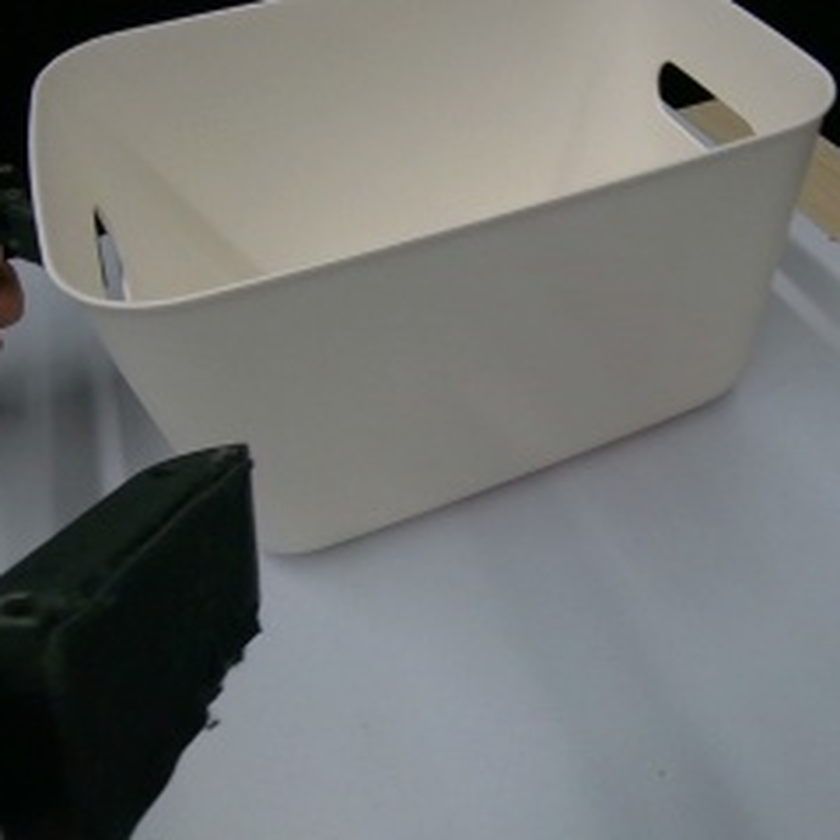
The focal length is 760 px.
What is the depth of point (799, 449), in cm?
33.6
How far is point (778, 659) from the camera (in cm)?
27.9
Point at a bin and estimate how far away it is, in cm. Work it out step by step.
Location: (481, 330)
Endpoints: (50, 276), (771, 276)
Size in pixels = 771 - 50 = 721 px
True size: about 24.7 cm
Depth = focal length * true size / size in pixels = 760 * 24.7 / 721 = 26.0 cm
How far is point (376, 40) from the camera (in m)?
0.355
